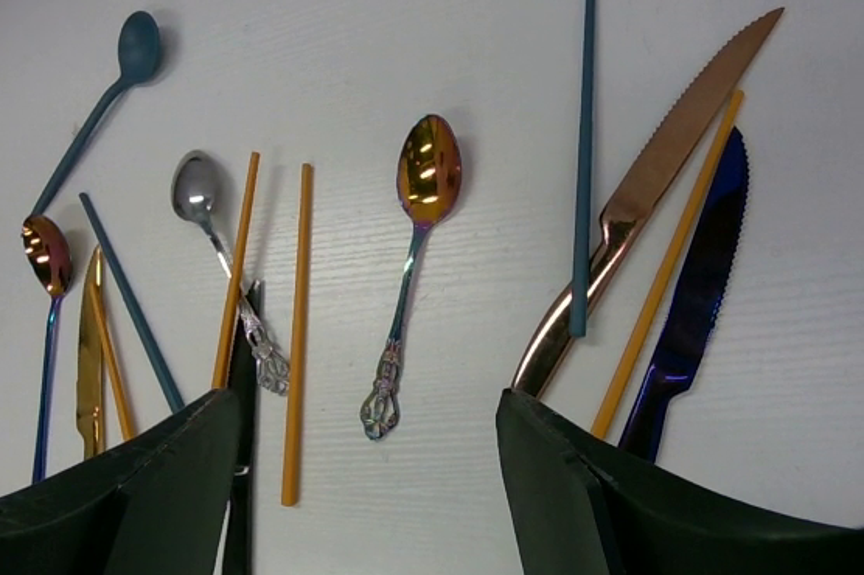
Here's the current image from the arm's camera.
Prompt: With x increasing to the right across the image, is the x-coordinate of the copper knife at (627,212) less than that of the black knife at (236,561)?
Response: no

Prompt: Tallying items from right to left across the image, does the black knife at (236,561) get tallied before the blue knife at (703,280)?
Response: no

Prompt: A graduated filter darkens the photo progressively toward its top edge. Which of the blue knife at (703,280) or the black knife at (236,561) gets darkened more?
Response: the blue knife

